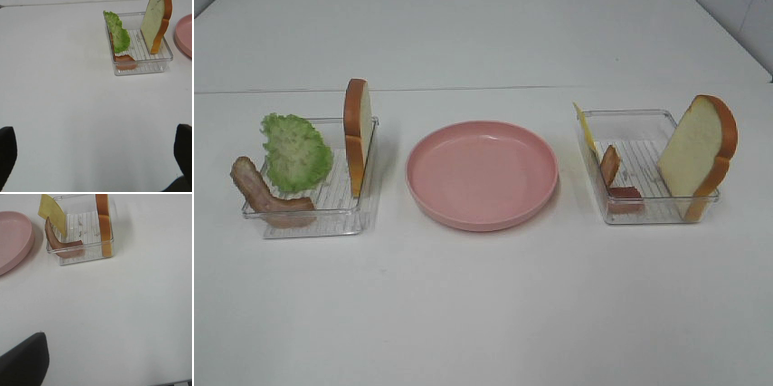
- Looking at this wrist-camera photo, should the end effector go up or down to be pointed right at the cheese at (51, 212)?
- Up.
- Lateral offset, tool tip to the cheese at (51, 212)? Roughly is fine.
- Left by 153 millimetres.
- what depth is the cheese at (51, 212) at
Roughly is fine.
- 468 millimetres.
